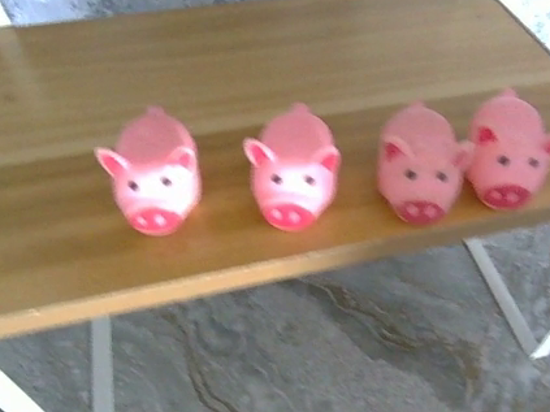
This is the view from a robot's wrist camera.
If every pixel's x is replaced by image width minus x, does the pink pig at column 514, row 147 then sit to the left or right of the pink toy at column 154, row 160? Left
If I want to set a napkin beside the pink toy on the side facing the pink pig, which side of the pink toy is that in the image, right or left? Right
